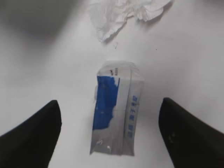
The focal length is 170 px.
The carton @ (115, 110) lies at roughly 135mm from the camera.
The lateral shift required before the jaws line up with the carton @ (115, 110) is 4mm right.
